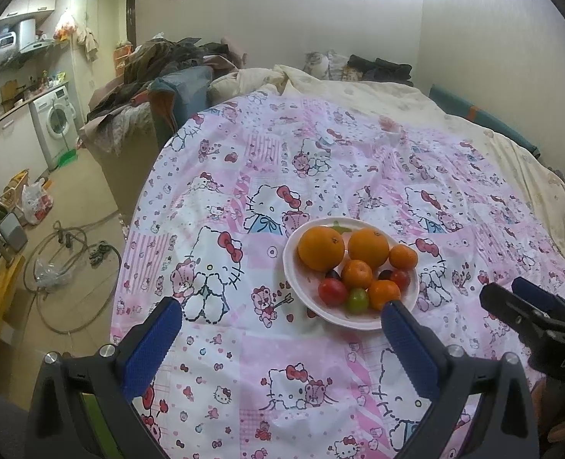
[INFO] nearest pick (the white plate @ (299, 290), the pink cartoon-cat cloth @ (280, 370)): the pink cartoon-cat cloth
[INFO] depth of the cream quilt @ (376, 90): 1.134m
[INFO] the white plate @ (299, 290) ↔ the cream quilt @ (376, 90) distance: 1.343m
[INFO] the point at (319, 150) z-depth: 0.532m
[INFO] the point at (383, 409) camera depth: 0.183m
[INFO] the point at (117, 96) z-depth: 0.595m
